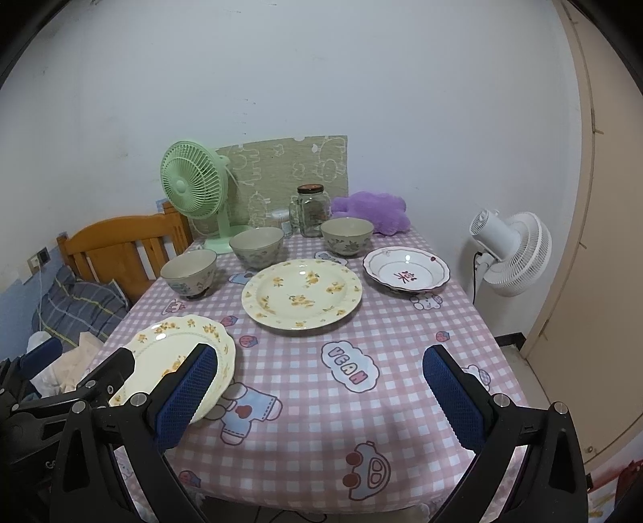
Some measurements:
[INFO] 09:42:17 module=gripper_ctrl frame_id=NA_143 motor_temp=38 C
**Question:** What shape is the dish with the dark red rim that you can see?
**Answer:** Round with a scalloped edge

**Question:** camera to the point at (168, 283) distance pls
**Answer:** Roughly 41.1 cm from the viewpoint.

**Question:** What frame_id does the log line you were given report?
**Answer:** NA_143

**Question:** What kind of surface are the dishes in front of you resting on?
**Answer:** They are on a table covered with a pink and white checked tablecloth.

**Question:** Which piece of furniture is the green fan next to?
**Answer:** A wooden chair

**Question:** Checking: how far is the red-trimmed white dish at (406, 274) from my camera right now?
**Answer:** Roughly 49.1 cm.

